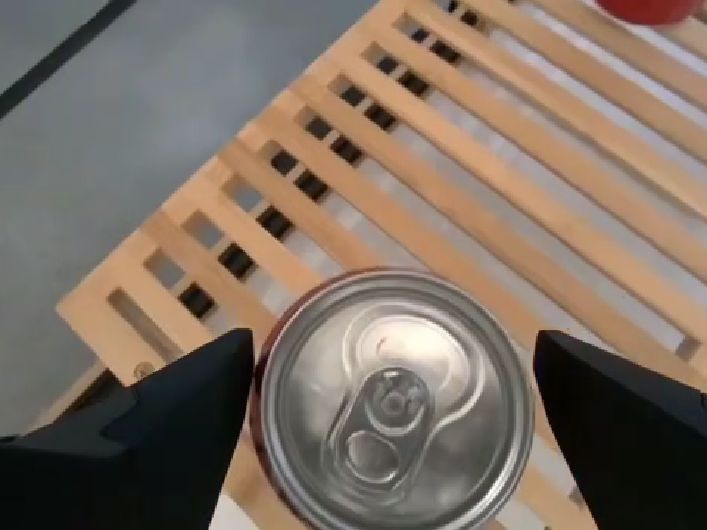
The photo places the red can at pixel <394, 398> at a depth of 10.1 cm.
The 3D distance between the red can at pixel <394, 398> and the spot at pixel <673, 178> comes to 22.1 cm.
The spot at pixel <455, 252> sits 23.6 cm from the camera.
As the crow flies, the spot at pixel <131, 259> to the spot at pixel <411, 280> is 17.6 cm.
